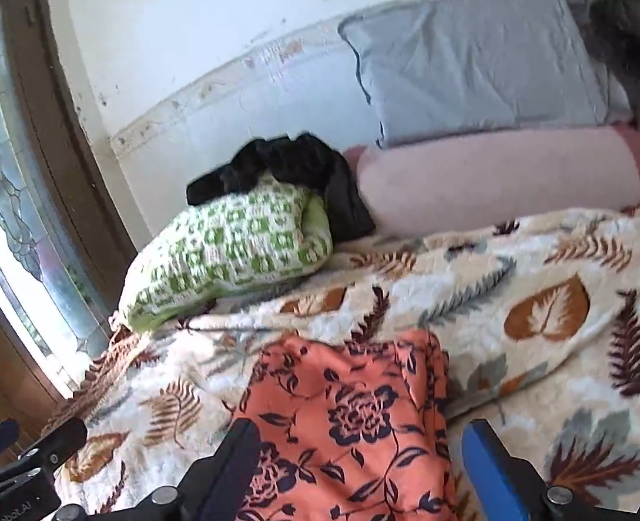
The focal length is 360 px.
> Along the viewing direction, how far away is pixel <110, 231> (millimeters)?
~1201mm
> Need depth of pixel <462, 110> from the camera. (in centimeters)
~72.8cm
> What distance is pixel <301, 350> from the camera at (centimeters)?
~45.5cm
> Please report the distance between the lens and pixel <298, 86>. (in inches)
~37.5in
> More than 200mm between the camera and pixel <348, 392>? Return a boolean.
True
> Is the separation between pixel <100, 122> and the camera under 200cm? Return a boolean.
True
